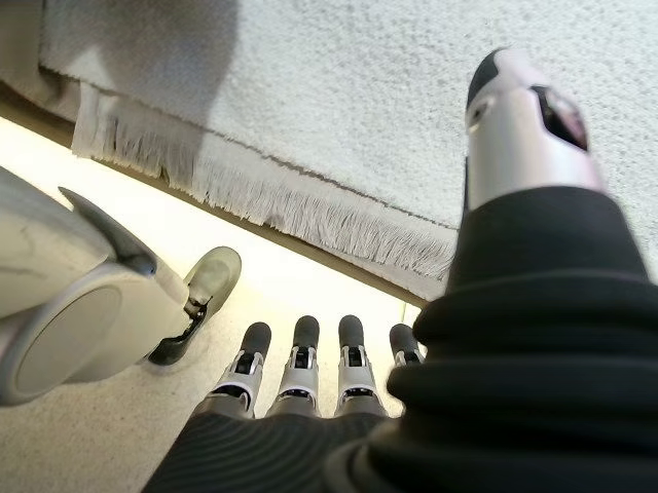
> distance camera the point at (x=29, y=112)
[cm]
It's 32.9 centimetres away.
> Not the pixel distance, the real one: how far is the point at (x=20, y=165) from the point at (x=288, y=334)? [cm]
Around 45.2 centimetres, point to point.
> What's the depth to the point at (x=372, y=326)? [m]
The depth is 0.534 metres.
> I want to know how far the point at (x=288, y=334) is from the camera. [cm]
I'd estimate 50.5 centimetres.
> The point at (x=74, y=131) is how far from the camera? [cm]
Depth: 32.6 centimetres.
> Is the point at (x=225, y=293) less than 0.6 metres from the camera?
yes
